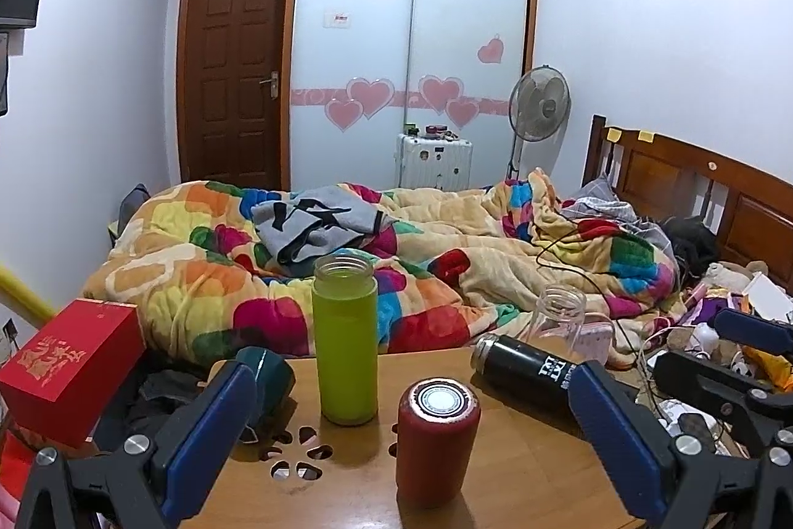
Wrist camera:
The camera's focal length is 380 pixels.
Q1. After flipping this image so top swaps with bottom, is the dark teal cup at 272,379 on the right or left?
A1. left

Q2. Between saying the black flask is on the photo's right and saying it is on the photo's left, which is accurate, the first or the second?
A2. the first

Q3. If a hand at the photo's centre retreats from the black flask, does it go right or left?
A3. left

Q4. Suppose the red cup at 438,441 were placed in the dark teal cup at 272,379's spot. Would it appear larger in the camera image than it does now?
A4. no

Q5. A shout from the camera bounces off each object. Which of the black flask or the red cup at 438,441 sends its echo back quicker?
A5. the red cup

